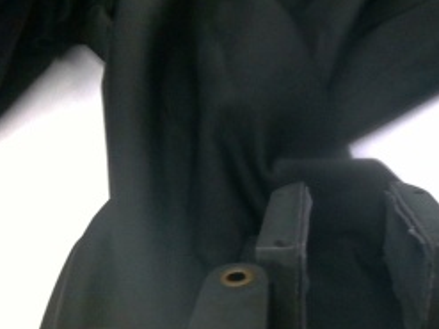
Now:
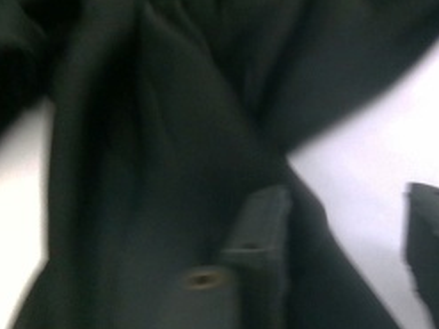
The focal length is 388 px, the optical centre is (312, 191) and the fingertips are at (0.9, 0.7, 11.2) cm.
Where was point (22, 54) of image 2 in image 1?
out of view
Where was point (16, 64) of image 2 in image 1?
[51, 0]
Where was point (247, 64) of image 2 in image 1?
[320, 27]
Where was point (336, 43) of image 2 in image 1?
[418, 9]
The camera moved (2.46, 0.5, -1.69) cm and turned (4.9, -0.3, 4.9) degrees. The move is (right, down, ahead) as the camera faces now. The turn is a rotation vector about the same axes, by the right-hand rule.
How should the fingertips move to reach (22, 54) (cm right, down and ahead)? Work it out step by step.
In image 1: out of view, so can't triangulate
Estimated depth: about 14.9 cm
Right of the camera: about -11.3 cm
Down from the camera: about -5.3 cm
From the fingertips = (right, down, depth) - fingertips = (-11.3, -5.3, 14.9) - (0.9, 0.7, 11.2) = (-12.2, -6.0, 3.7) cm
Between the fingers? no
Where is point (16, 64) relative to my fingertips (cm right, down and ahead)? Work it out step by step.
In image 1: (51, 0)
Lens distortion: small
Without the rotation = (51, 0) rotated by (-4.9, 0.3, -4.9) degrees = (50, 62)
Shift in x = 50 - 16 = 34 px
Pixels from centre = 50 - 312 = -262 px
Depth = (focal length * move right - pixels from centre * move ahead) / shift = (388 * 2.46 - (-262) * (-1.69)) / 34 = (954.48 - 442.78) / 34 = 511.7 / 34 = 15.0 cm
Right of the camera: about -11.6 cm
Down from the camera: about -5.0 cm
From the fingertips = (right, down, depth) - fingertips = (-11.6, -5.0, 15.0) - (0.9, 0.7, 11.2) = (-12.5, -5.7, 3.8) cm
Between the fingers? no
